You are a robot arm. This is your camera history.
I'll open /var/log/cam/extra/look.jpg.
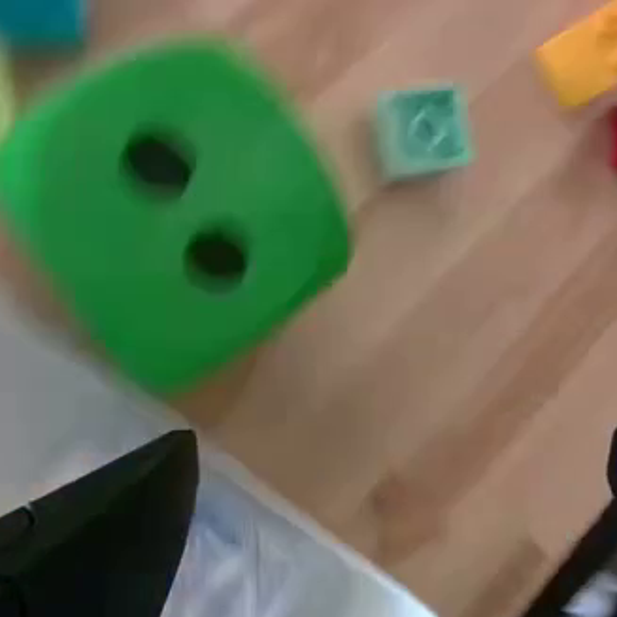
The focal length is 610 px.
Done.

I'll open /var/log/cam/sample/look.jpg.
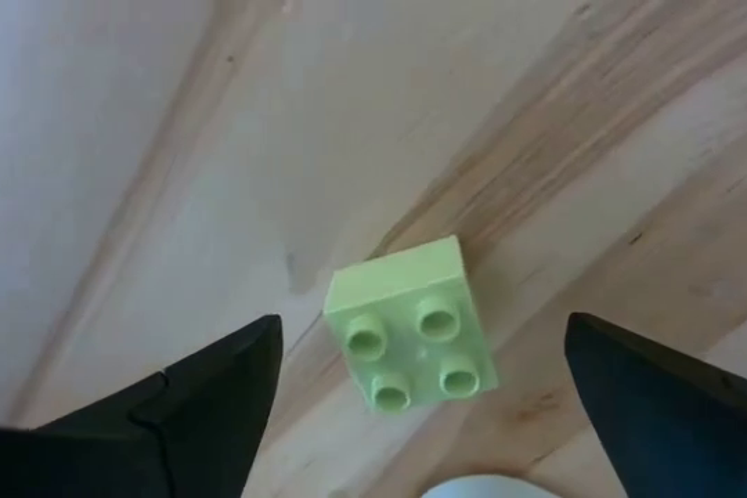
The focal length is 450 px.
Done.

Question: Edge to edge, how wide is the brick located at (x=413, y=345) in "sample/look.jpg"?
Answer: 0.029 meters wide.

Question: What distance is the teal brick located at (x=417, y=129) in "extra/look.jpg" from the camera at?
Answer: Its depth is about 0.239 meters.

